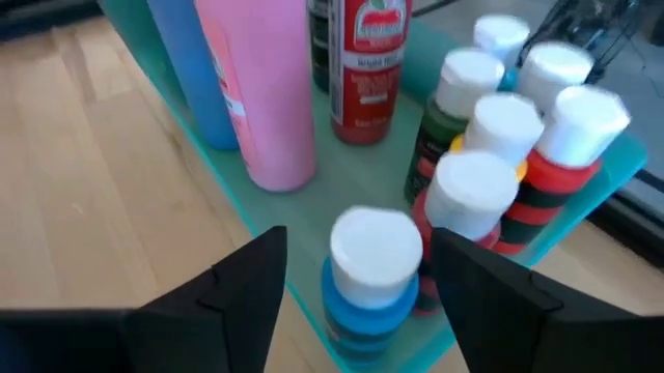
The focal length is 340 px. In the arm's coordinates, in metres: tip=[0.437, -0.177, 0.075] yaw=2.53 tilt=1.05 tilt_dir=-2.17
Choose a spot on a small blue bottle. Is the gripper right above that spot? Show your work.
Small blue bottle: at (369, 295)
Where the gripper would land: (363, 241)
Error right in the image ≈ 0.001 m
Error up in the image ≈ -0.017 m
Image right, in the arm's axes = (cos(yaw), sin(yaw)) = (cos(2.53), sin(2.53)) = (-0.819, 0.574)
Image up, in the arm's axes = (-sin(yaw), cos(yaw)) = (-0.574, -0.819)
Move = error right × image right + error up × image up = 0.001 × (-0.819, 0.574) + (-0.017) × (-0.574, -0.819) = (0.009, 0.014) m
New position = tip + move = (0.437, -0.177) + (0.009, 0.014) = (0.446, -0.163) m
Length of the move = √(0.009² + 0.014²) = 0.017 m
Lined up (within 0.02 m)? 0.017 < 0.02, so yes
